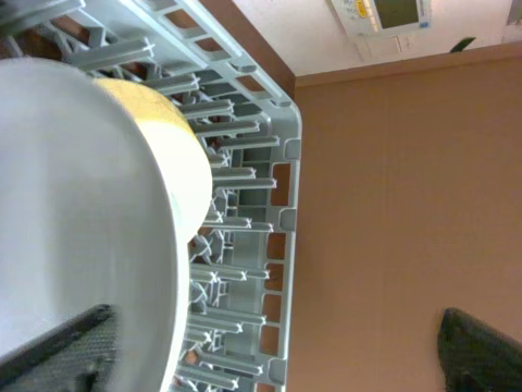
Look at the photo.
Tell me how far the end effector's fingertips are from the dishwasher rack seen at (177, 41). Tell me briefly.
It's 0.306 m.
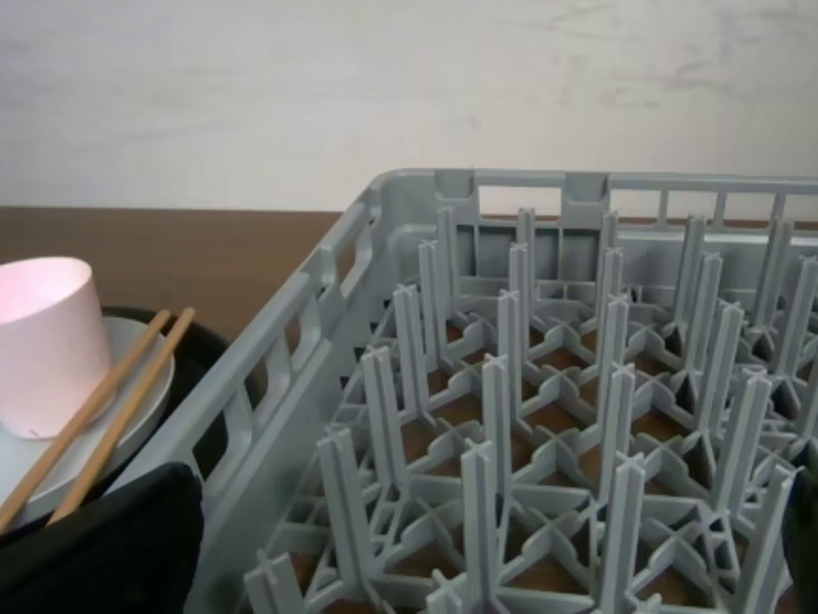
Tell me how far the end effector's fingertips are from the wooden chopstick seen at (14, 503). Tell me briefly.
It's 0.293 m.
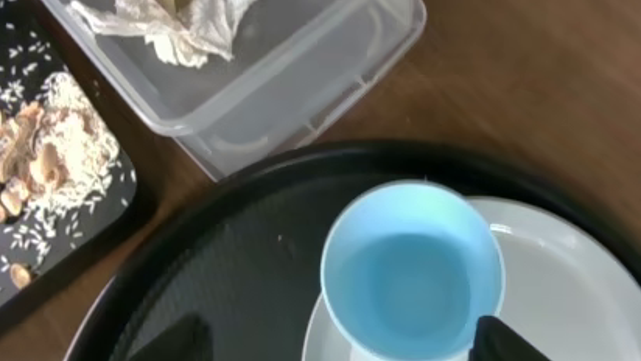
Tell me how far the end effector's fingertips are from the light blue cup. Tell me briefly.
It's 0.161 m.
